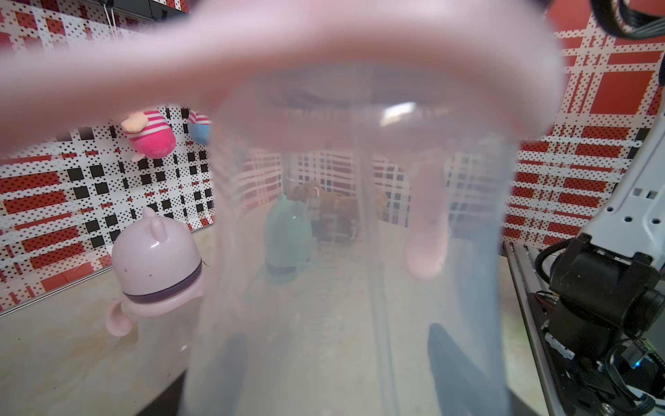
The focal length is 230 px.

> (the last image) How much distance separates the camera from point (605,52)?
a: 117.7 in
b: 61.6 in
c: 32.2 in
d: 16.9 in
d
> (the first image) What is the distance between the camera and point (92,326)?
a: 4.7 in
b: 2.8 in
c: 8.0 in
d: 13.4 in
d
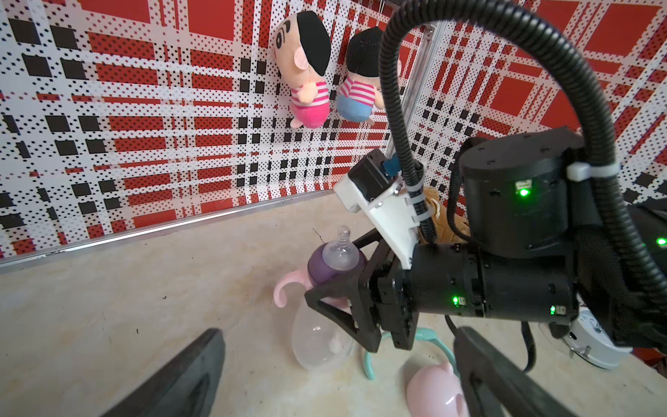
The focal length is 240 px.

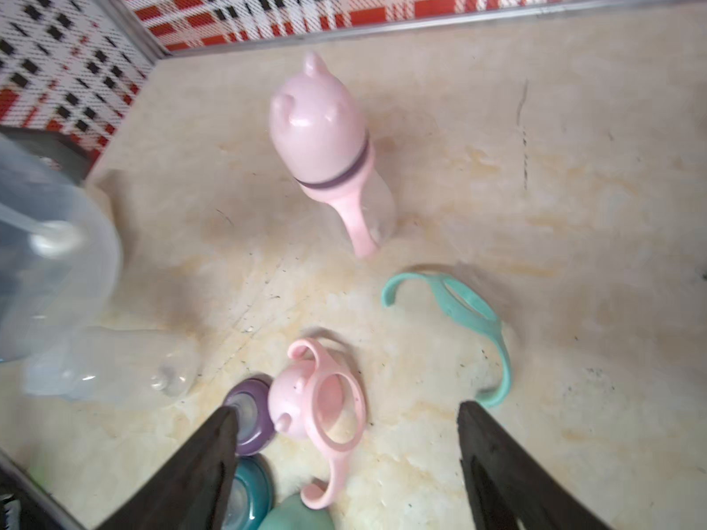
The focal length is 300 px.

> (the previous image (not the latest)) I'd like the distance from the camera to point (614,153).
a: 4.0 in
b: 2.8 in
a
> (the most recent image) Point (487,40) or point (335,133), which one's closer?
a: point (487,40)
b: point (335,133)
b
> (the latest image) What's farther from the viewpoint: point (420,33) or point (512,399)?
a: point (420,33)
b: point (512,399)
a
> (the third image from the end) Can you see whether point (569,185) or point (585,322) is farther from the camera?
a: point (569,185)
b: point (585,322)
a
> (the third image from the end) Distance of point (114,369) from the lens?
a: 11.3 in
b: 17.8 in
a
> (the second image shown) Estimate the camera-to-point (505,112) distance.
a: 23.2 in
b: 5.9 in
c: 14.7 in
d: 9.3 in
a
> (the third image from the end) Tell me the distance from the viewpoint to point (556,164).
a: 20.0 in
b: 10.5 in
a
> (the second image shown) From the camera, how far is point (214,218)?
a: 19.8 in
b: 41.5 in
a
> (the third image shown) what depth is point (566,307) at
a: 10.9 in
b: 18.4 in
a
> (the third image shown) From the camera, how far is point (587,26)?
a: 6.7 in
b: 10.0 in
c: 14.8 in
c
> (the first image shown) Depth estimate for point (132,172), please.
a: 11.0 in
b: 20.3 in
b
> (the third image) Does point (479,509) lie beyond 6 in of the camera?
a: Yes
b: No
b
